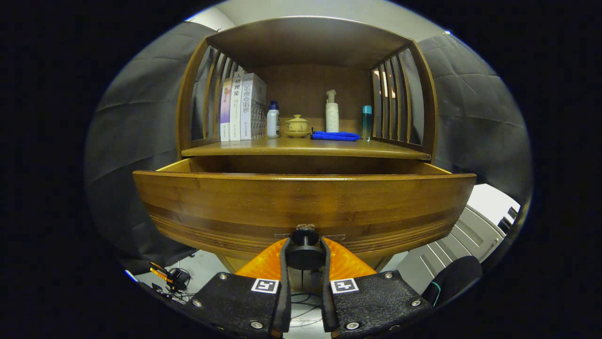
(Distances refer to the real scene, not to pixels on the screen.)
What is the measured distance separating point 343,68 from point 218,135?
0.56 metres

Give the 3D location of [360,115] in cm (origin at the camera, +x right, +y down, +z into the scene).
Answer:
(22.0, -27.4, 54.2)

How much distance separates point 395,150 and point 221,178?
1.007ft

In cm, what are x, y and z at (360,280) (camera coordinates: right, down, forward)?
(3.0, 6.5, 6.0)

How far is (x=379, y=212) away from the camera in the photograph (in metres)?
0.14

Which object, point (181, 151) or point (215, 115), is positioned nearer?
point (181, 151)

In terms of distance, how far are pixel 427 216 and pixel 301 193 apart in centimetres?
17.0

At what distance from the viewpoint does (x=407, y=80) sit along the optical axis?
262 mm

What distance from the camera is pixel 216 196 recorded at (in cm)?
14.0

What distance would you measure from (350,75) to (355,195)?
611mm

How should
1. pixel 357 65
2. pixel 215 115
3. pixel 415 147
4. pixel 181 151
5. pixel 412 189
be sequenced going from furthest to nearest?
pixel 357 65, pixel 215 115, pixel 415 147, pixel 181 151, pixel 412 189

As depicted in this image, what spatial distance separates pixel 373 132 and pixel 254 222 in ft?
1.82

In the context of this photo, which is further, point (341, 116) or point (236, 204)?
point (341, 116)

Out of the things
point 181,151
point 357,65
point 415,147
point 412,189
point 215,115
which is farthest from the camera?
point 357,65

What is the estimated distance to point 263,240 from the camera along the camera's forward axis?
0.502 feet

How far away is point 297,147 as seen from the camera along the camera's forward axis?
255 mm

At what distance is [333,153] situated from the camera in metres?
0.25

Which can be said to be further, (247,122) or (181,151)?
(247,122)

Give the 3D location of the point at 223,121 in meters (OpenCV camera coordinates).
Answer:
(-0.245, -0.188, 0.391)

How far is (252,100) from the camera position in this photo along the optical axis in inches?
15.41

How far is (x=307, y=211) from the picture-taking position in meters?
0.14

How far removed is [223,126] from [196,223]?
0.36 meters

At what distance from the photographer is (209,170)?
12.59 inches
